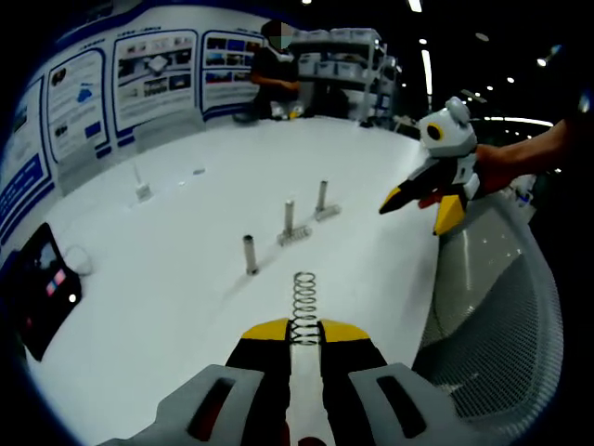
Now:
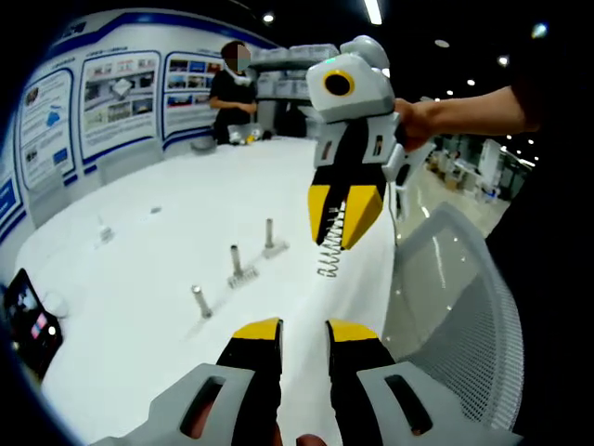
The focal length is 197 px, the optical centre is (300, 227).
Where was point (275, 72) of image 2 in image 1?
[315, 53]
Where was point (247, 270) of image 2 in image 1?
[297, 230]
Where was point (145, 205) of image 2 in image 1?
[187, 169]
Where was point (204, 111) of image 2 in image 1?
[244, 87]
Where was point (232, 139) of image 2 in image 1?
[274, 114]
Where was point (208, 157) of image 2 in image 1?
[252, 129]
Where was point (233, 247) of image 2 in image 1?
[287, 205]
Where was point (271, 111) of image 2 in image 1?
[310, 91]
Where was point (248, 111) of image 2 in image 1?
[290, 88]
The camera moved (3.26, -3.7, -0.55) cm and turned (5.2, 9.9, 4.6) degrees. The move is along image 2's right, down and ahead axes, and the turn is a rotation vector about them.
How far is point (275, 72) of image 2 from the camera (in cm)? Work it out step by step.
In image 1: (315, 53)
Lens distortion: too large to triangulate
Estimated depth ≈ 245.2 cm
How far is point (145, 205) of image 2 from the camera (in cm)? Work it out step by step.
In image 1: (187, 169)
Lens distortion: too large to triangulate
Estimated depth ≈ 46.2 cm
